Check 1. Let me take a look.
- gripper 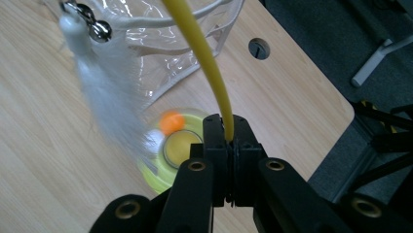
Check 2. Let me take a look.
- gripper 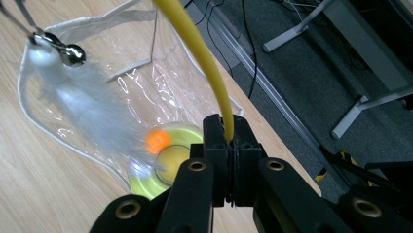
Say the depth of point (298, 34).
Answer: ~1.600 metres
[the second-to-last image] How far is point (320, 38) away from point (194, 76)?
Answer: ~1.294 metres
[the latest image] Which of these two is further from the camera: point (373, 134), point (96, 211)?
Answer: Point (373, 134)
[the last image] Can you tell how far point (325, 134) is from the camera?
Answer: ~1.435 metres
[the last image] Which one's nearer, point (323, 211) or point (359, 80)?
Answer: Point (323, 211)
